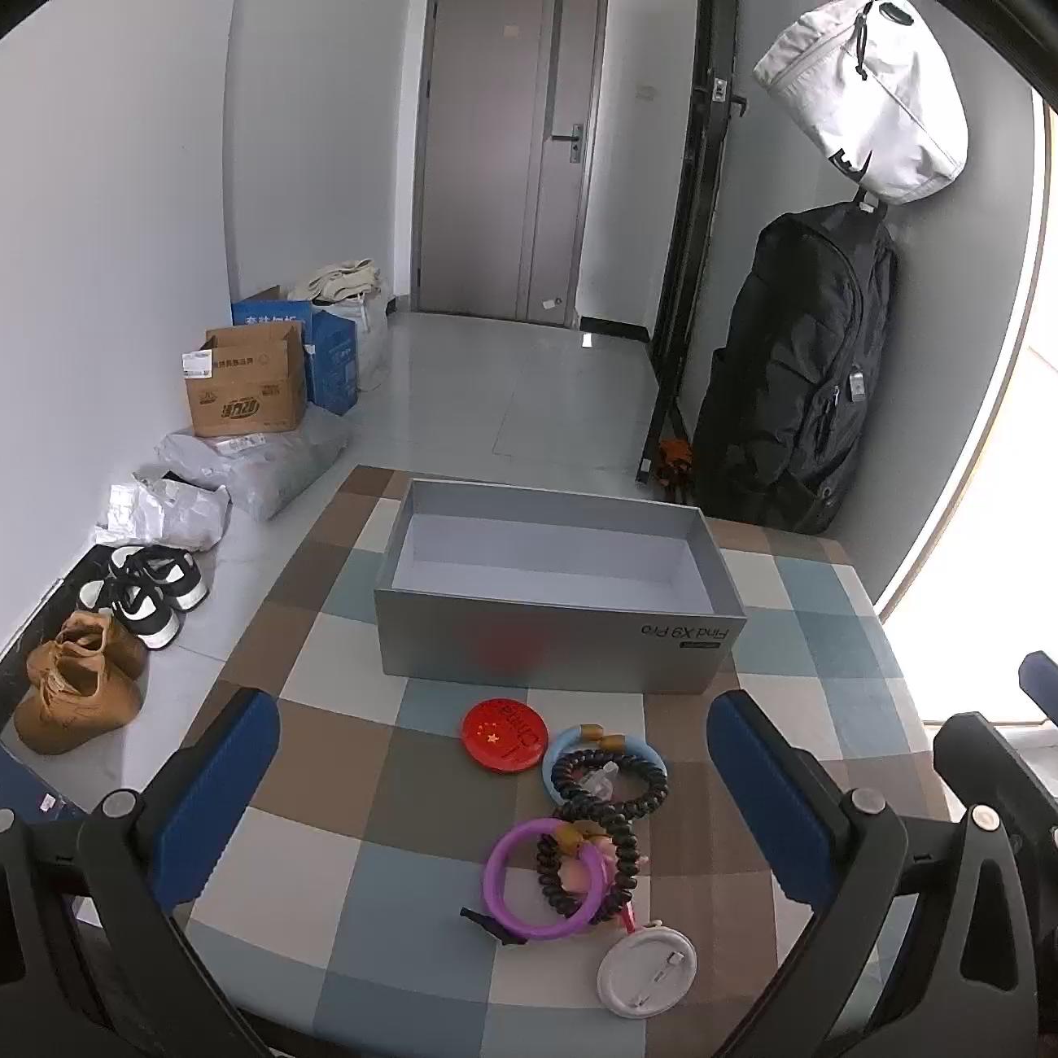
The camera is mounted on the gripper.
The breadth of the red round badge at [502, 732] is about 4 centimeters.
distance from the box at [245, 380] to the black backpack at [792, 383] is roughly 101 centimeters
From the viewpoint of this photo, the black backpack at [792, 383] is 44 centimeters away.
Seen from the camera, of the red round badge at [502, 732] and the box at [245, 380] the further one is the box.
